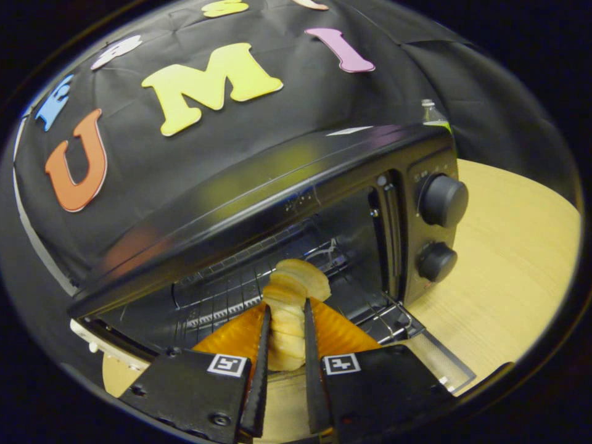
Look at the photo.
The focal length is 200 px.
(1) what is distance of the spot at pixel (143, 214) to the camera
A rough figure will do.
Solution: Maybe 17 inches.
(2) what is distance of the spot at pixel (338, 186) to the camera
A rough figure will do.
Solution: Maybe 3 inches.
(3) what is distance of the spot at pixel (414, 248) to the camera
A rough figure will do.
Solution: Maybe 5 inches.
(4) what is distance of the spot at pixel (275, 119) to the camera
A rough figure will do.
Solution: Maybe 18 inches.
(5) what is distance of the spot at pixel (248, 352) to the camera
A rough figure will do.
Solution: Maybe 3 inches.
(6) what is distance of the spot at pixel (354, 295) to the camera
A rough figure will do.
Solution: Maybe 8 inches.
